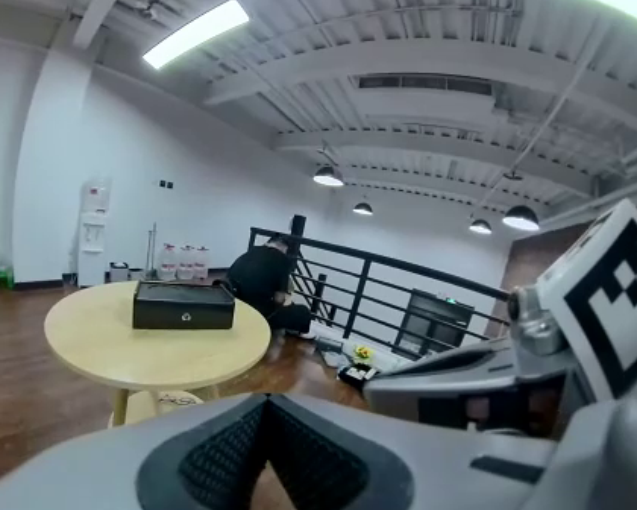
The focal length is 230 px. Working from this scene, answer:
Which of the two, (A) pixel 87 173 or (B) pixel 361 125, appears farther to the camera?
(B) pixel 361 125

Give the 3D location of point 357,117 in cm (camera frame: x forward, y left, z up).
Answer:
(339.8, -66.3, 212.2)

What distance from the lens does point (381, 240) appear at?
20.226 feet

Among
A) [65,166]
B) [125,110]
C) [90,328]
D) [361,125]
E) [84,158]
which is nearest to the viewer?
[90,328]

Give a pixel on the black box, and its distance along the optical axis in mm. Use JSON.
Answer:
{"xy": [182, 307], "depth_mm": 439}

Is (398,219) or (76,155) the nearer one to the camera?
(76,155)

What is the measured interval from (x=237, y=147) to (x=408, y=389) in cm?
425.4

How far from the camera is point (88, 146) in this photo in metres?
1.635

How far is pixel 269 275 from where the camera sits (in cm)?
158.0

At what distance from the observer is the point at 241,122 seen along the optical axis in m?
3.512

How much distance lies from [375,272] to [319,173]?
10.182 feet

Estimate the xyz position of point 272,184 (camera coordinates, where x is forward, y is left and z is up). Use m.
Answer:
(4.587, 0.910, 1.470)

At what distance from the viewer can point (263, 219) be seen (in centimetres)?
456.4

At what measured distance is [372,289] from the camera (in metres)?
5.570

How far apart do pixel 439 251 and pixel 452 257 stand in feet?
1.221

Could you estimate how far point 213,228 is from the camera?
138.80 inches

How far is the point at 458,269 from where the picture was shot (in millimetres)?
5532

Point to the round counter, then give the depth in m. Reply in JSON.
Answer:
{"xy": [102, 340], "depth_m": 0.301}

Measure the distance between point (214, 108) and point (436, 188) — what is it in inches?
180.39
